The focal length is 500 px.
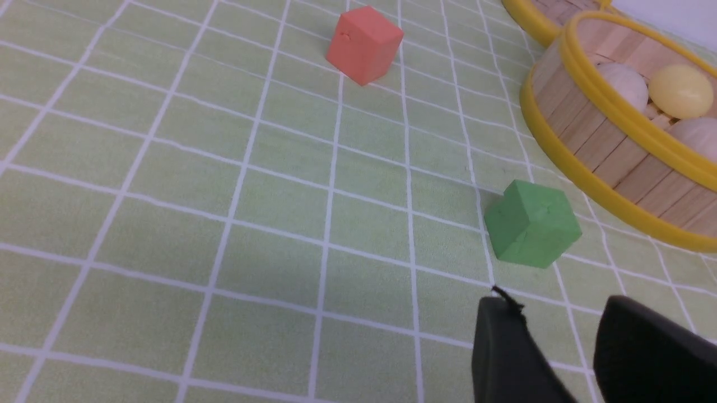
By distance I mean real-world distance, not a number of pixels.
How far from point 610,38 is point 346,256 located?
1.242 feet

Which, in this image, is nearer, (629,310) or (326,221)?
(629,310)

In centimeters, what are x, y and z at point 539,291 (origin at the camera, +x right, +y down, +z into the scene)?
(10.1, 4.7, 28.7)

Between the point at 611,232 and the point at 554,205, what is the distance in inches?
3.73

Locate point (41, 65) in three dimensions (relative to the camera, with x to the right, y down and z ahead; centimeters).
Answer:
(-16.4, -7.3, 26.0)

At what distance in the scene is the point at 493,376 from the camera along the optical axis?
80 mm

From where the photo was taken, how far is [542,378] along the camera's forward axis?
0.079m

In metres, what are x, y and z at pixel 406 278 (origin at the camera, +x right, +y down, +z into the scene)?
(0.023, 0.036, 0.256)

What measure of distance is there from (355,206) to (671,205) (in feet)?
0.754

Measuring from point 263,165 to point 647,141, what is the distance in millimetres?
250

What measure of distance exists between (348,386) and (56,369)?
0.106 meters

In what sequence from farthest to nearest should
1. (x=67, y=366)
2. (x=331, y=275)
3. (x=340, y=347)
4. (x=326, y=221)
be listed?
(x=326, y=221) → (x=331, y=275) → (x=340, y=347) → (x=67, y=366)

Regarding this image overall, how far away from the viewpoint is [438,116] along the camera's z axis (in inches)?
14.56

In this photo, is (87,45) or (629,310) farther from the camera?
(87,45)

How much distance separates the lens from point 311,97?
1.072 feet

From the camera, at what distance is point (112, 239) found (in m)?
0.212

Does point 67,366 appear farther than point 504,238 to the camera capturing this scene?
No

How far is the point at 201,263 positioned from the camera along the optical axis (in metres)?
0.219

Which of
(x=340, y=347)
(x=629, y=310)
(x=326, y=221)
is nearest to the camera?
(x=629, y=310)

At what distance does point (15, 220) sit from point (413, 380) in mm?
176

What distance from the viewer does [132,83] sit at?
10.83 inches

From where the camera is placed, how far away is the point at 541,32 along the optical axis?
53.1 cm

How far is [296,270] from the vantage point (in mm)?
235
